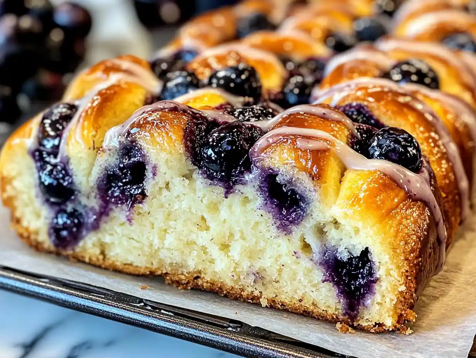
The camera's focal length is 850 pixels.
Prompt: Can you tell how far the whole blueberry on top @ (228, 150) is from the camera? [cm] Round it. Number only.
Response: 23

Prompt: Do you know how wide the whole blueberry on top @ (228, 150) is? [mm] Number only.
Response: 15

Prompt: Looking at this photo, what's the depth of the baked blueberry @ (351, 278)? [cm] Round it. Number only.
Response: 23

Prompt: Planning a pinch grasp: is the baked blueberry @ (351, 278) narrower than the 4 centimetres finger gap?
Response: Yes

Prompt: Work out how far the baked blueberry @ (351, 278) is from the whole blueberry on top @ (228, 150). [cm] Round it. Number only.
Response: 5

